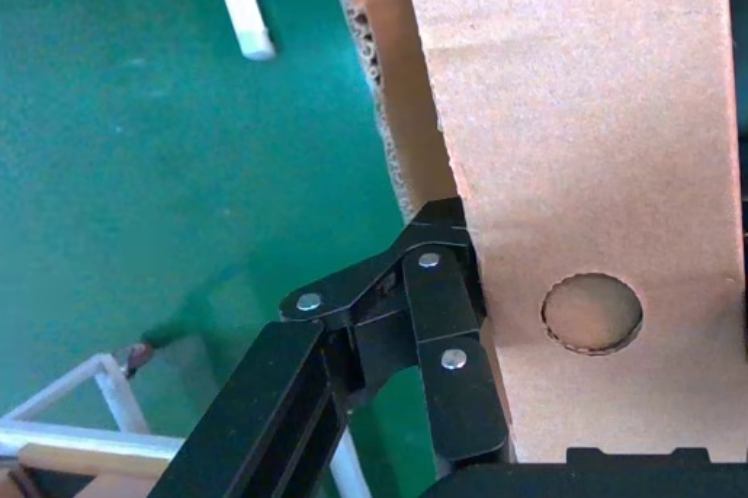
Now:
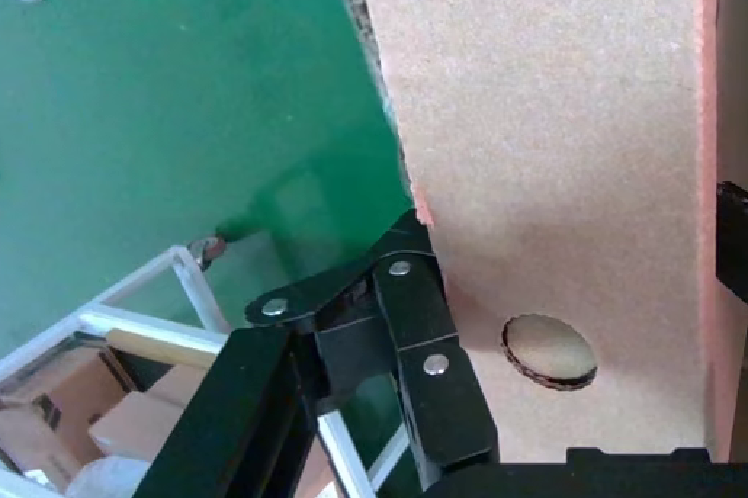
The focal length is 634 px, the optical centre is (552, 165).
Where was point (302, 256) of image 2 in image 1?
[234, 355]
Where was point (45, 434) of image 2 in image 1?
out of view
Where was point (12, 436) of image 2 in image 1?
out of view
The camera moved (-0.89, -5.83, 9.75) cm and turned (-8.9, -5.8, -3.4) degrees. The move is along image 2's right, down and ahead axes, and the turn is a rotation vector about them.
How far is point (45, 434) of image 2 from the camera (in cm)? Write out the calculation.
In image 1: out of view, so can't triangulate
Estimated depth ≈ 127.7 cm
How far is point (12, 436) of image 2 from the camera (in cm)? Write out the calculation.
In image 1: out of view, so can't triangulate
Estimated depth ≈ 128.8 cm
